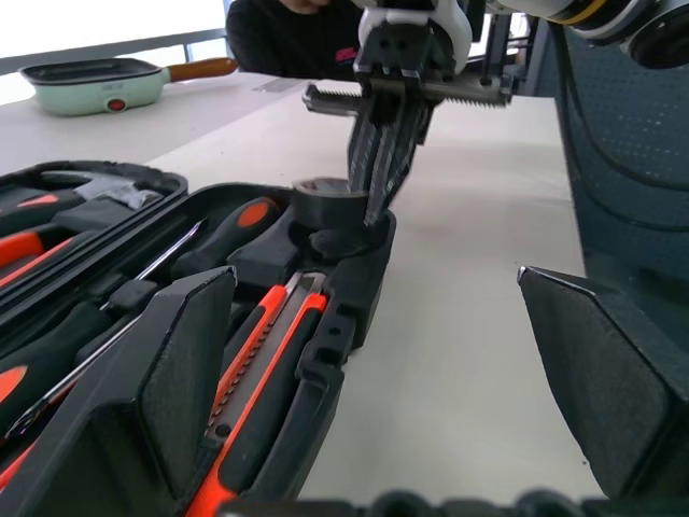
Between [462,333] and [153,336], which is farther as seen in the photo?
[462,333]

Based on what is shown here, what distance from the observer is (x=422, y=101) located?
0.226 metres

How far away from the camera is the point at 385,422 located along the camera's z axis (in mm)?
170

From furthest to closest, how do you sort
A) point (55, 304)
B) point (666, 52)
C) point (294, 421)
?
point (666, 52), point (55, 304), point (294, 421)

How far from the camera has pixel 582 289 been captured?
79mm

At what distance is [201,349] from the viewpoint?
0.081m

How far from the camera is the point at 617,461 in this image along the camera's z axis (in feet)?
0.222

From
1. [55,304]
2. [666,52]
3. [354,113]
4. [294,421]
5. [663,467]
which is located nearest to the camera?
[663,467]

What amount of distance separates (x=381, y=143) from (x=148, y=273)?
5.56 inches

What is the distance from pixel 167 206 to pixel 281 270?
107 mm

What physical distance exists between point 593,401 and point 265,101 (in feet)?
2.129

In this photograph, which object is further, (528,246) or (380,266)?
(528,246)

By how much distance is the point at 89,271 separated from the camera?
0.213m

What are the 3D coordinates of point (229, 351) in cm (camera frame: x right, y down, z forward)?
(-4.6, 3.7, 17.5)

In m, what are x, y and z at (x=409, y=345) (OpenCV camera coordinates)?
(0.033, 0.041, 0.208)

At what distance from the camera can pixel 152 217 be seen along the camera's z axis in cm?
26.3

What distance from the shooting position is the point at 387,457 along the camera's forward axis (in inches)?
6.19

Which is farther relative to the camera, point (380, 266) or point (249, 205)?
point (249, 205)

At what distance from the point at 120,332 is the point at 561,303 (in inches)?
6.85

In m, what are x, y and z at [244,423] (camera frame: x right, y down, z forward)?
(-0.033, 0.055, 0.145)

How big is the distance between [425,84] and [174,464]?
8.13 inches

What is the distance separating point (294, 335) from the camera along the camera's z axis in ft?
0.596

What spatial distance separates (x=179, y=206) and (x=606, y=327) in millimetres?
254
